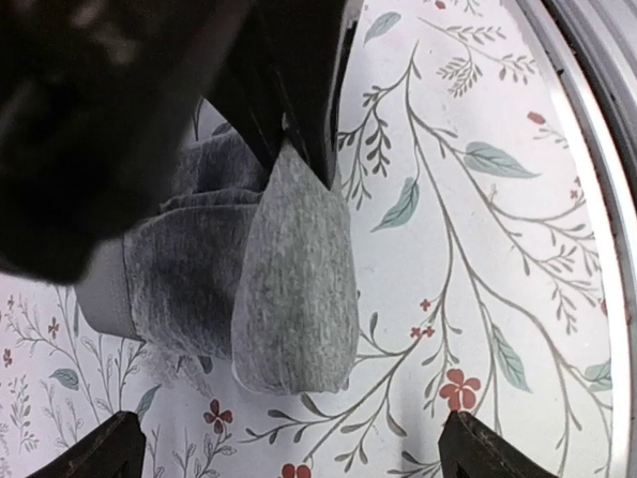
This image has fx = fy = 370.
**Question:** Along the gripper's pointing direction, how far is the fingertip plane from the grey cloth seen at [296, 316] in cm? Number only.
**Answer:** 2.4

**Question:** what's the side-to-side gap from the fingers to the grey cloth seen at [296, 316]
(Unit: cm)
**Answer:** right: 0.1

**Question:** Up or down from the gripper's aim in the wrist cam: how far to the grey cloth seen at [296, 316] in cm?
**Answer:** up: 2.5

